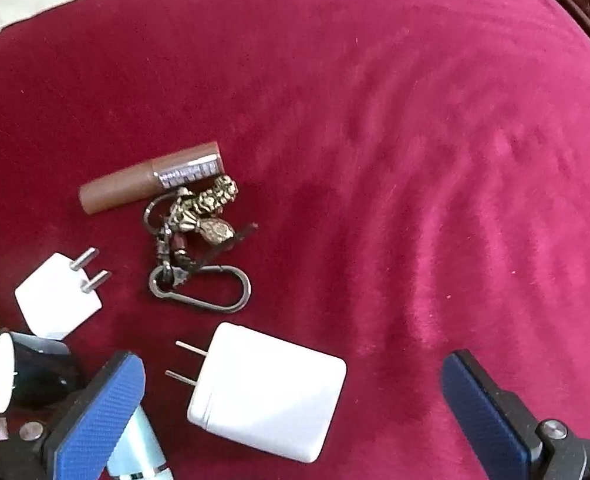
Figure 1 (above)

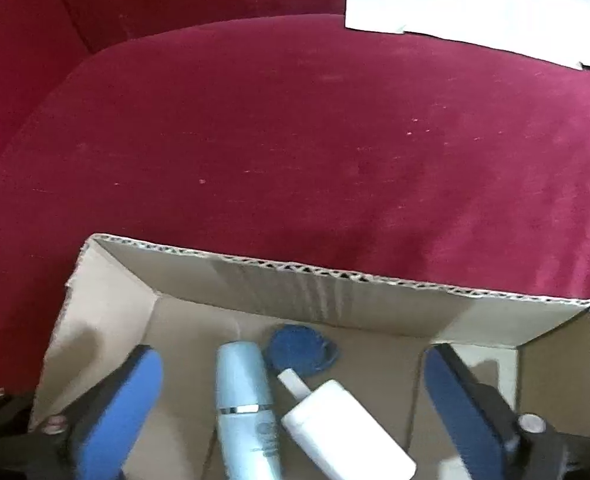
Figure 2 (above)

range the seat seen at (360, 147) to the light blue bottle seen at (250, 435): 182 mm
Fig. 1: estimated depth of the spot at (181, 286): 157 mm
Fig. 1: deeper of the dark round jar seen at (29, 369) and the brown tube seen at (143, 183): the brown tube
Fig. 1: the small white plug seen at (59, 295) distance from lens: 132 mm
